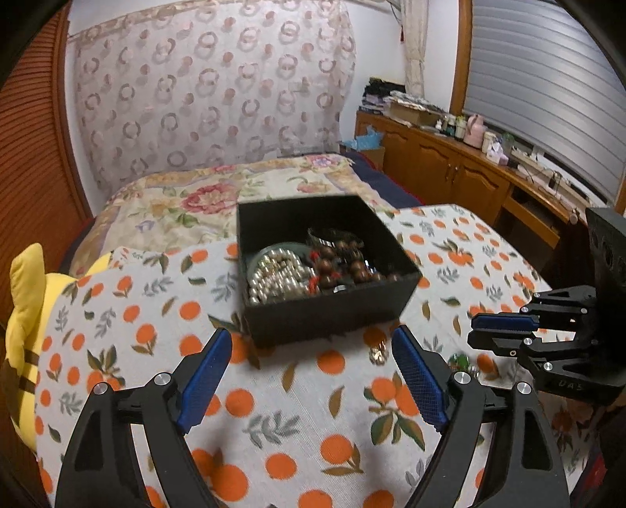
The nearer to the camera, of the surface at (409, 374) and the surface at (479, 167), is the surface at (409, 374).
Out of the surface at (400, 84) and the surface at (290, 423), the one further from the camera is the surface at (400, 84).
The depth at the surface at (259, 260) is 232 mm.
Seen from the camera, the surface at (388, 399) lies at a depth of 149 mm.
The camera is separated from the surface at (414, 245) by 287 mm.
